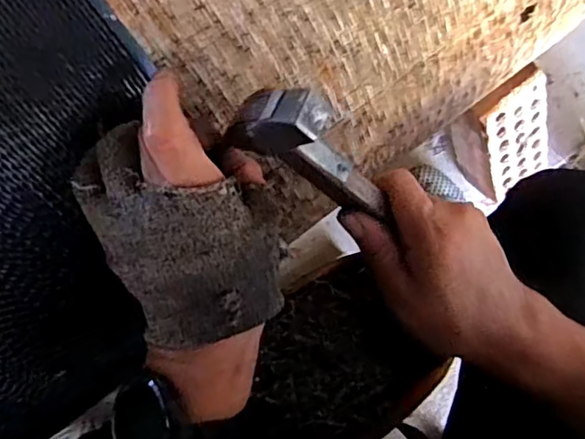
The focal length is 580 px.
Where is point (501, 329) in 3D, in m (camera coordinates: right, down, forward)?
(0.124, 0.063, 0.343)

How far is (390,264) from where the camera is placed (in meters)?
0.347

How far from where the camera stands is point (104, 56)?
323 mm

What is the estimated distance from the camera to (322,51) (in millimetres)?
372

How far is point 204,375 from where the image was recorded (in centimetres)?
31.6

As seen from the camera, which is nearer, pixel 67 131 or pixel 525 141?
pixel 67 131

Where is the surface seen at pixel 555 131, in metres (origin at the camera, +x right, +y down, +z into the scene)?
(0.439, -0.146, 0.925)

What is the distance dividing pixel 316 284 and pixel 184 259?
23.2 centimetres

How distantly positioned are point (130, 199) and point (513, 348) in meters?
0.234

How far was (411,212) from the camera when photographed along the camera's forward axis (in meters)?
0.340

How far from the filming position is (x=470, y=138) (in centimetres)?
79.2

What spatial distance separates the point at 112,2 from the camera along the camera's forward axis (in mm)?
315

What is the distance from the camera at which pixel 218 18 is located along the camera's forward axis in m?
0.335

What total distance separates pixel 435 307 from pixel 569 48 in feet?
2.593

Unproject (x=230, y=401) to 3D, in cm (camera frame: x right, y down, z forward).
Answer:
(-3.0, 9.2, 31.8)

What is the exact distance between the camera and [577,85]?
94.7 centimetres

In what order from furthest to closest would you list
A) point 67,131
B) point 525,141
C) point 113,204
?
point 525,141, point 67,131, point 113,204

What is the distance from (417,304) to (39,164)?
0.228m

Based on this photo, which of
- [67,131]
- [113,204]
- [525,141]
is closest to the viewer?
[113,204]

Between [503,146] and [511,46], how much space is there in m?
0.313

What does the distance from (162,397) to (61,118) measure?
0.518ft

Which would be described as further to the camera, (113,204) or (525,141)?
(525,141)
